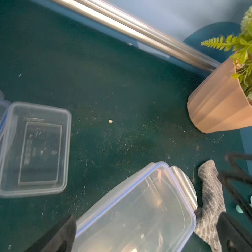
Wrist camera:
Please estimate how far the spot at column 213, row 107 lies from the small lunch box at pixel column 34, row 151. [centimetres] Return JSON. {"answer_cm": 41.7}
Camera-to-spot at column 213, row 107 range, in centimetres? Return JSON. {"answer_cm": 35.4}
depth from camera for the spot at column 222, row 66
[centimetres] Return JSON. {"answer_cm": 33.8}
Find the depth of the small lunch box at pixel column 34, row 151. [centimetres] Return JSON. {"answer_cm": 27.9}
Is the spot at column 238, row 234 more distant from the camera than 3.2 cm? Return JSON. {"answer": true}
Depth estimate for the spot at column 110, row 146, please. [centimetres] Return JSON. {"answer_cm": 33.0}
Say the depth of the spot at column 120, row 23. [centimetres] Return JSON. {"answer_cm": 35.5}
